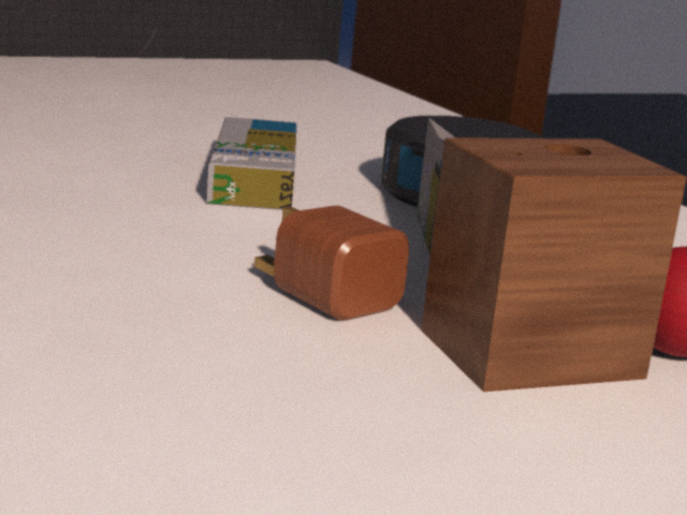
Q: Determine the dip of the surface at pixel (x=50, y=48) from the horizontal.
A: Around 90 deg.
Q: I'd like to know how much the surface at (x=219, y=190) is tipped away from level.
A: Around 90 deg.
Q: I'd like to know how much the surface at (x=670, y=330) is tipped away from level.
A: Around 74 deg.
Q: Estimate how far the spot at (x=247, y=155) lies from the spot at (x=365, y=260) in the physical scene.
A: Around 16.3 cm.
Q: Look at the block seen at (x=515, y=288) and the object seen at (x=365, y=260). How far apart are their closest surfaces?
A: Around 1.8 cm.
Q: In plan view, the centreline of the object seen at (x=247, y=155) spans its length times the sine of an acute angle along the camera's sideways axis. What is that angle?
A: Around 3 deg.
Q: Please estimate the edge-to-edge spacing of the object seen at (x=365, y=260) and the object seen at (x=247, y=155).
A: Around 7.9 cm.
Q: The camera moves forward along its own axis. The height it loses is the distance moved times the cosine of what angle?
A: Around 71 deg.
